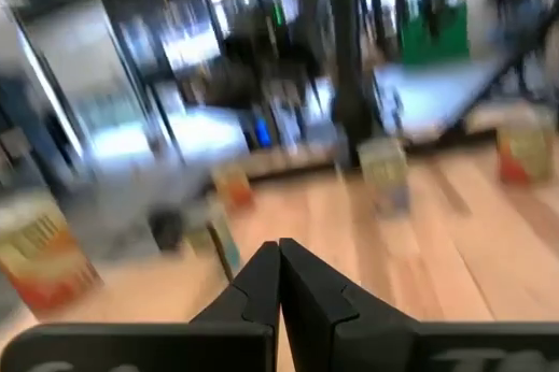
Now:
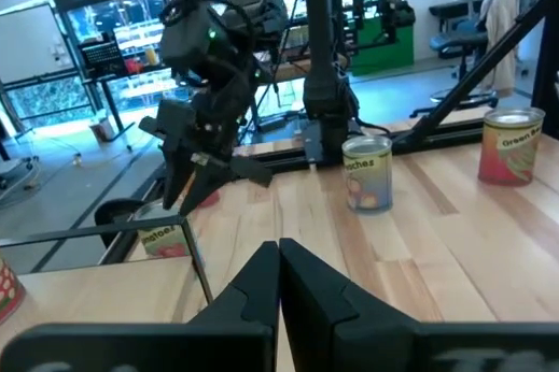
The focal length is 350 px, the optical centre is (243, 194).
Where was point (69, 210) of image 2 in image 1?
[128, 215]
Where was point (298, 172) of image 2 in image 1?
[327, 178]
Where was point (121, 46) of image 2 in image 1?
[170, 59]
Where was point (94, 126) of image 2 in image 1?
[148, 136]
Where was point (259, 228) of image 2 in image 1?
[287, 230]
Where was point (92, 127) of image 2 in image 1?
[146, 137]
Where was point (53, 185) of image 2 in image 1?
[113, 192]
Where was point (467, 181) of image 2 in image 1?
[487, 181]
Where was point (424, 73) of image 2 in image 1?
[484, 64]
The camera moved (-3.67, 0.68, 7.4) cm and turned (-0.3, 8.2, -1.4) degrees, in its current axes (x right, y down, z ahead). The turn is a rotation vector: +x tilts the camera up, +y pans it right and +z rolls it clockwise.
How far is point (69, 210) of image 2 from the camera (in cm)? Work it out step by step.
Same point in image 1: (128, 215)
Lens distortion: small
With the camera's turn undone = (128, 215) rotated by (0.3, -8.2, 1.4) degrees = (69, 211)
Parallax in y = 211 - 210 = 1 px, too small to triangulate
Depth by eye ≈ 276.1 cm
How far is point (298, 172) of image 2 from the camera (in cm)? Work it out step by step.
Same point in image 1: (327, 178)
Lens distortion: small
With the camera's turn undone = (327, 178) rotated by (0.3, -8.2, 1.4) degrees = (276, 178)
Parallax in x = 276 - 298 = -22 px
Pixels from centre = 276 - 243 = 33 px
Depth = (focal length · move right - pixels from centre · move ahead) / parallax = (350 · (-3.67) - 33 · 7.4) / (-22) = (-1284.5 - 244.2) / (-22) = -1528.7 / (-22) = 69.5 cm
